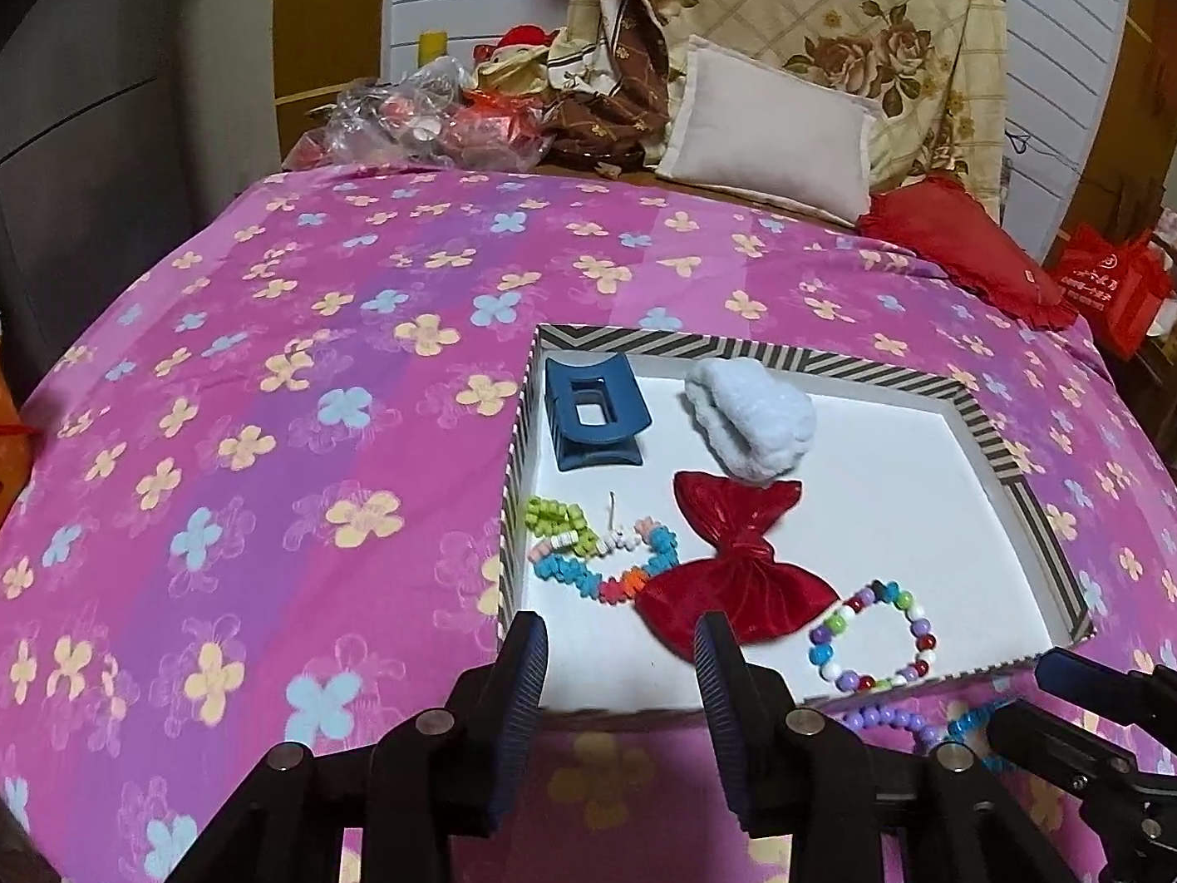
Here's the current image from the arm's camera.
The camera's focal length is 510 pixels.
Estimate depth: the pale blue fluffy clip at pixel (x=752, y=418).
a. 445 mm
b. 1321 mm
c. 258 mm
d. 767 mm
c.
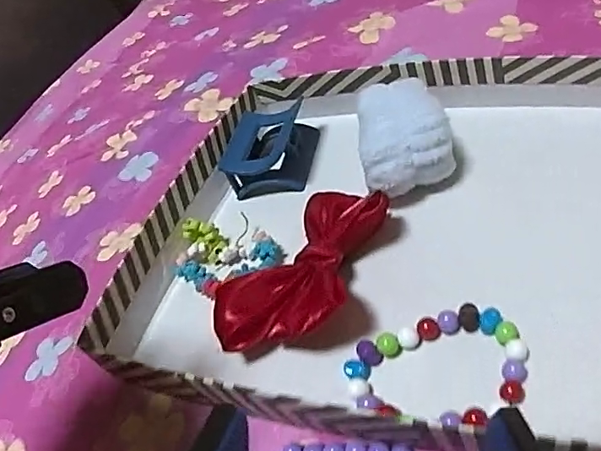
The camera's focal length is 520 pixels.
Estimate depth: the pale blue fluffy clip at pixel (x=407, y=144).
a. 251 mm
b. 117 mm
a.
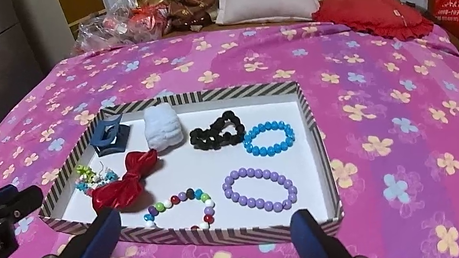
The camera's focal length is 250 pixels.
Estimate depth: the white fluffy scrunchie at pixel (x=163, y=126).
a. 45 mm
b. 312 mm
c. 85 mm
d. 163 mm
b.
